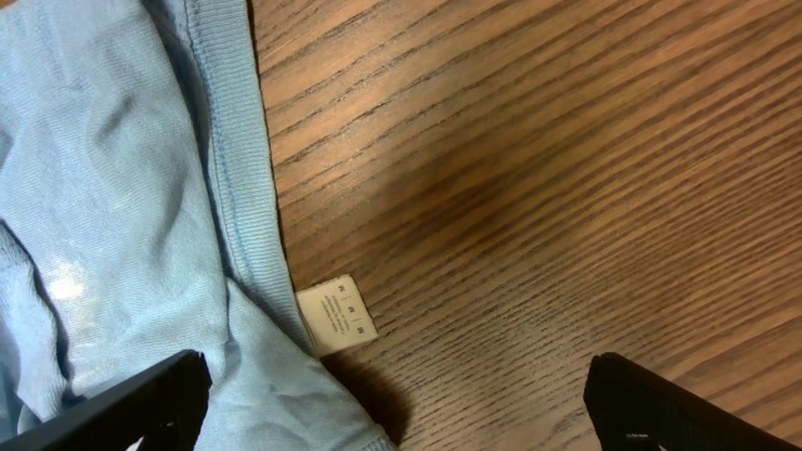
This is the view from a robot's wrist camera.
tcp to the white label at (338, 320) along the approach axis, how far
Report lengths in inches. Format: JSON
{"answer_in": 2.0}
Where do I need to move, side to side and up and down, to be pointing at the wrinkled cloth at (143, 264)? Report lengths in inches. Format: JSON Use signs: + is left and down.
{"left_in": 3.3, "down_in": -0.2}
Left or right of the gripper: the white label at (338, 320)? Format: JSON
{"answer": "left"}
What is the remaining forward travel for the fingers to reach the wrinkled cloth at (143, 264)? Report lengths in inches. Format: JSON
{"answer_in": 1.7}
